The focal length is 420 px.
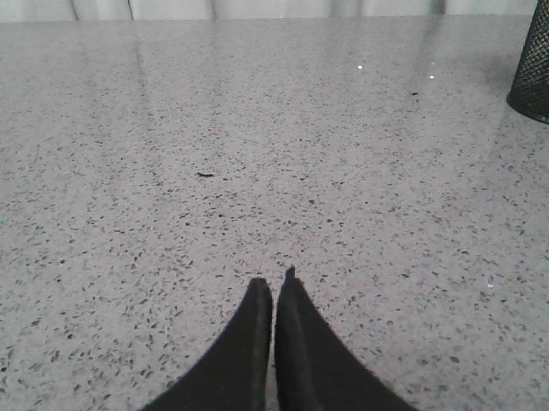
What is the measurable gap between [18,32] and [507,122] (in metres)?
0.553

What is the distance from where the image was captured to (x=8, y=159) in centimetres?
27.1

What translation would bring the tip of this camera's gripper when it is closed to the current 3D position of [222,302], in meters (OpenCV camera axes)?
(-0.021, 0.013, 0.056)

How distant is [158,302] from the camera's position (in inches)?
6.80

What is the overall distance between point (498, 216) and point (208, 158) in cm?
16.6

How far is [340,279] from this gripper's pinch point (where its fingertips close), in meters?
0.072

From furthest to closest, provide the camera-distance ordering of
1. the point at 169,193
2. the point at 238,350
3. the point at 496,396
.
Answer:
1. the point at 169,193
2. the point at 496,396
3. the point at 238,350

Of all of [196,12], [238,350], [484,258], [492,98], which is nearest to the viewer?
[238,350]

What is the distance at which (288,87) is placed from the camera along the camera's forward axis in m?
0.365

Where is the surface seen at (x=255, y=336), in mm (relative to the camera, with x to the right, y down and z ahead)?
(-4, 29, 82)

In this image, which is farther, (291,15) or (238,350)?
(291,15)

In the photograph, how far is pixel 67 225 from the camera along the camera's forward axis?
0.215 meters

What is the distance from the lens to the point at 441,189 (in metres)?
0.235

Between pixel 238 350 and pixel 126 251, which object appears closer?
pixel 238 350

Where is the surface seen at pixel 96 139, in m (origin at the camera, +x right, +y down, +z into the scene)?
(-0.122, -0.034, 0.292)

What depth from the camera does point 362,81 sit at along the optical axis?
37.3cm

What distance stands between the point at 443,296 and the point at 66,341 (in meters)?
0.147

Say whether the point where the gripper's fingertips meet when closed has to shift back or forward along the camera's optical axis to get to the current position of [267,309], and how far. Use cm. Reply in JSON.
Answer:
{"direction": "back", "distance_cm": 2.3}

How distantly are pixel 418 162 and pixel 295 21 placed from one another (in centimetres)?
36.6

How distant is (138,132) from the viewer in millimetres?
299

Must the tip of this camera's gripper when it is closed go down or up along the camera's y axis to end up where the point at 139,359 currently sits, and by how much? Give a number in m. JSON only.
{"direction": "down", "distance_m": 0.028}

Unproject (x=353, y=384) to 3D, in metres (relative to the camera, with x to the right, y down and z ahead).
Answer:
(0.013, 0.031, 0.068)

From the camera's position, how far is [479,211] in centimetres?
21.8

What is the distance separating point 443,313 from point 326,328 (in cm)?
9.8

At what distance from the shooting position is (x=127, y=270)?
0.618 feet

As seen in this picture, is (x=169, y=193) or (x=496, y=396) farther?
(x=169, y=193)

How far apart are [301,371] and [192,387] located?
0.059 ft
